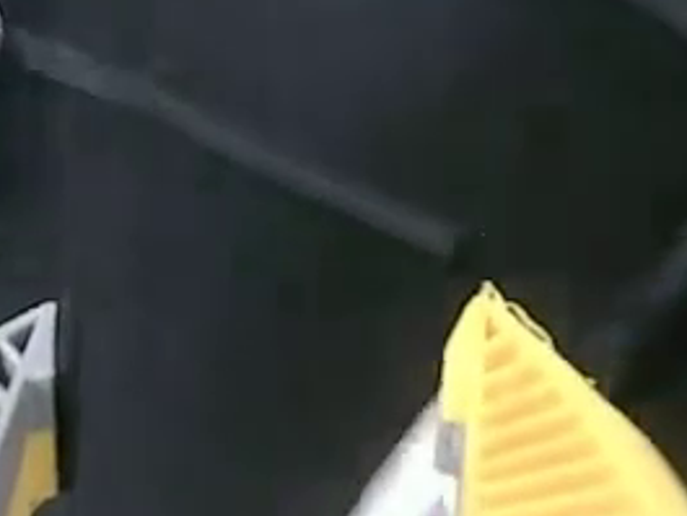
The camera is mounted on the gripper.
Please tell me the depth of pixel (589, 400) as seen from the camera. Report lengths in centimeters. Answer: 11.2
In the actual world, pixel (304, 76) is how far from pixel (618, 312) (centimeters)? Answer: 6.4
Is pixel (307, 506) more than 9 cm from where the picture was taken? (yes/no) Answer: Yes.
